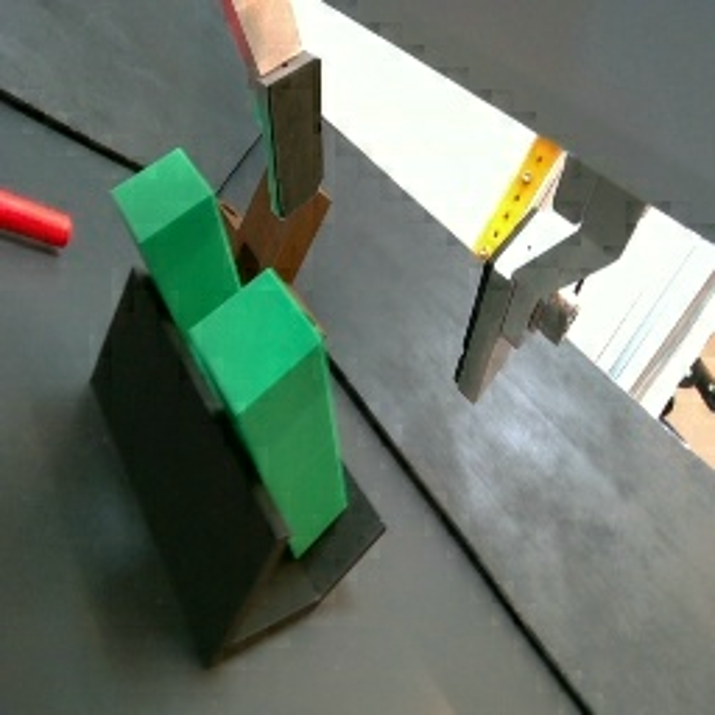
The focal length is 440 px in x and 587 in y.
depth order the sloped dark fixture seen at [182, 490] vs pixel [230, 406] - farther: The sloped dark fixture seen at [182, 490].
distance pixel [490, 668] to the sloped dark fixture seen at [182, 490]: 19.7 cm.
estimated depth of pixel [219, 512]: 14.9 cm.
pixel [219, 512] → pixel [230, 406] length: 4.1 cm.
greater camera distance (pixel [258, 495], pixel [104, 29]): Pixel [104, 29].
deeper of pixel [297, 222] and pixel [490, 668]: Pixel [297, 222].
